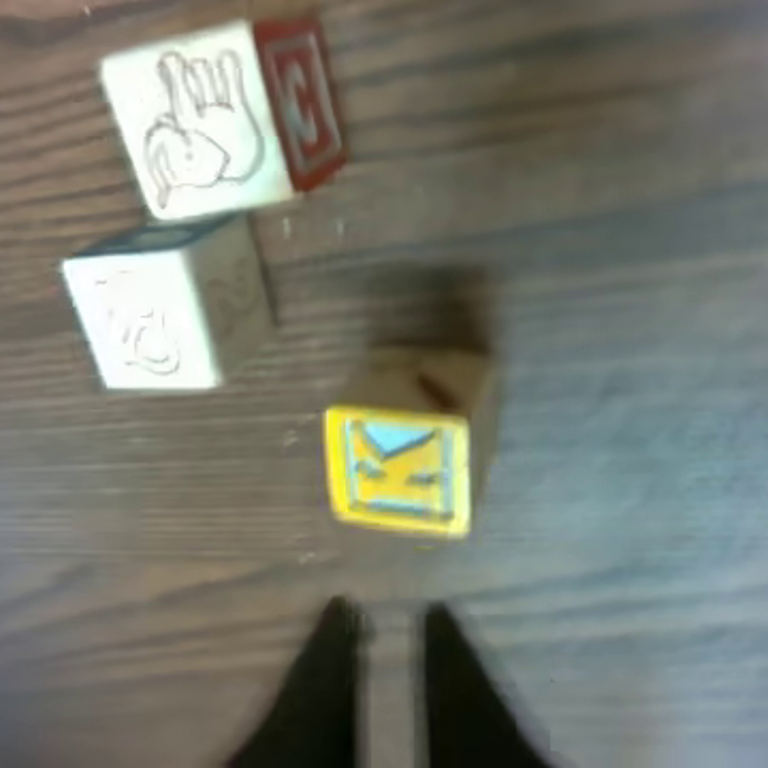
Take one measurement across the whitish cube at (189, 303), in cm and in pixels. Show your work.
Physical size ≈ 4.1 cm
Edges: (81, 333), (265, 283)
Size in the image = sqrt((265 - 81)^2 + (333 - 283)^2) = 191 px
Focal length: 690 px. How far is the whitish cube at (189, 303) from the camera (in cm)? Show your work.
Depth = focal length * physical size / size in the image = 690 * 4.1 / 191 = 14.8 cm
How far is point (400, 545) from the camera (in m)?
0.195
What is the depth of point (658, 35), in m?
0.123
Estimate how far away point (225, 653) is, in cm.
23.9
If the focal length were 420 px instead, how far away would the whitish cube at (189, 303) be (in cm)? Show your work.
Depth = focal length * physical size / size in the image = 420 * 4.1 / 191 = 9.0 cm
